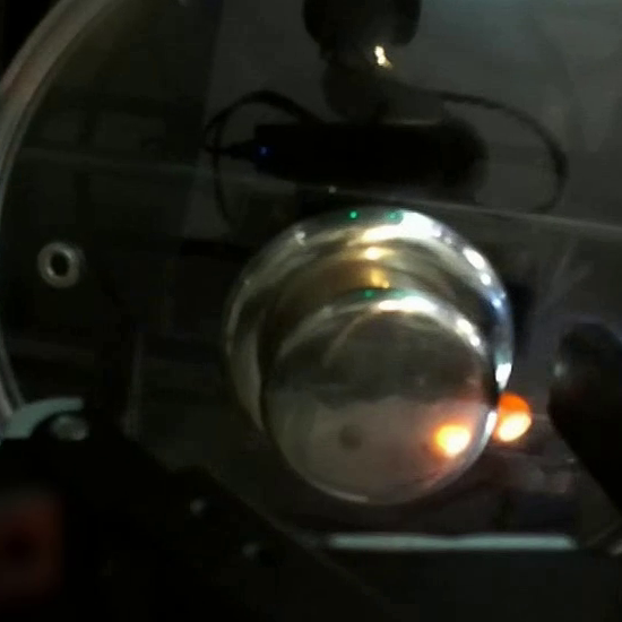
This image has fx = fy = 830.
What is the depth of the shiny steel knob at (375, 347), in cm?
16.8
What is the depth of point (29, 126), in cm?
19.2
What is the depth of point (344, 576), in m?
0.079
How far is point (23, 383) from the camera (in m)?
0.216
